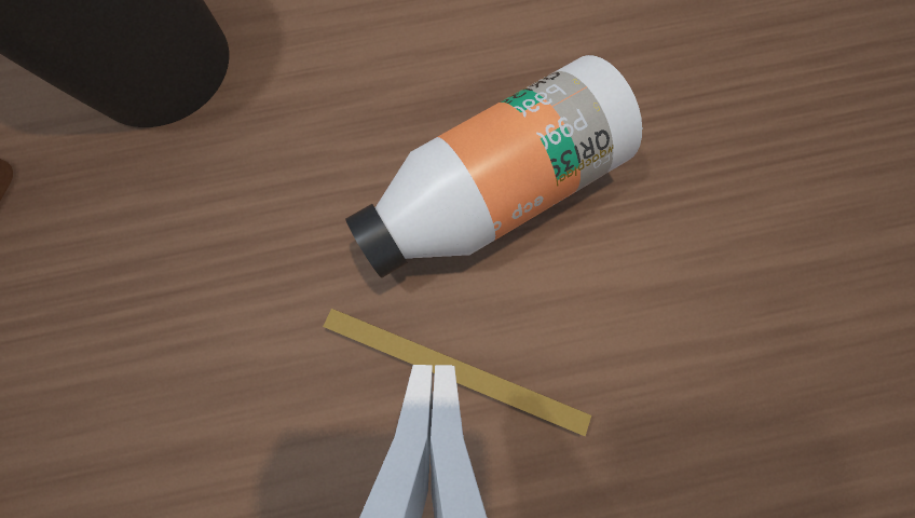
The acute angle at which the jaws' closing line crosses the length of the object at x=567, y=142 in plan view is 32°.
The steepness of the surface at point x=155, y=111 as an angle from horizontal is 85°.
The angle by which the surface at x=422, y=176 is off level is 30°.
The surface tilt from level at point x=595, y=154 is 53°.
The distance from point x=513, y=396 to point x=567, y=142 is 10.9 cm.
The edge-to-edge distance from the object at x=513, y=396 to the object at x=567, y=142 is 2.4 cm.
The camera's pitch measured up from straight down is 14°.
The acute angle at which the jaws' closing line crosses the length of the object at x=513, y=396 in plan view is 21°.
